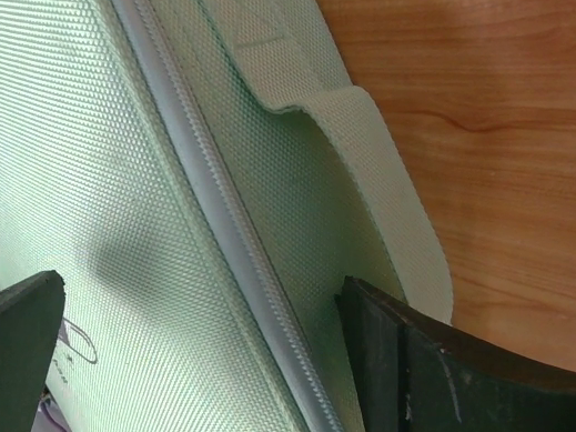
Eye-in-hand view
I want the one farther from the camera, point 200,292 or point 533,341. Answer in JSON.
=> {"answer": "point 533,341"}
Along the optical axis, what's the offset from point 167,13 to point 553,337, in centimetres? Answer in JSON.
=> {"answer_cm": 6.4}
What depth does the camera see point 476,21 at, in centimetres? Answer in JSON.
=> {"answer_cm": 15.8}
If I drew a straight line from point 200,292 to point 167,13, how long would it be, in centimetres? Answer in JSON.
=> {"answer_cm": 7.2}
Not the pixel distance, the real one: how far is point 553,337 from point 476,21, in centimetres? Answer in JSON.
=> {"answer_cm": 11.2}
What's the distance from my viewpoint to point 350,364, in centimetres? Answer in JSON.
=> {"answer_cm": 13.8}
How far is point 284,118 from me, looking through this camera, in centimetres? Answer in JSON.
=> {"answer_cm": 13.7}
